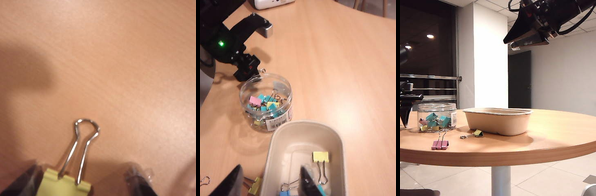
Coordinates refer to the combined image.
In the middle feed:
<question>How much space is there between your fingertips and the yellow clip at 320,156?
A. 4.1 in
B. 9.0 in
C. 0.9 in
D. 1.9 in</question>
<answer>B.</answer>
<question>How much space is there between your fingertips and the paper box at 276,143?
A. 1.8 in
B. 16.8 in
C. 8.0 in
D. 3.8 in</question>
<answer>C.</answer>
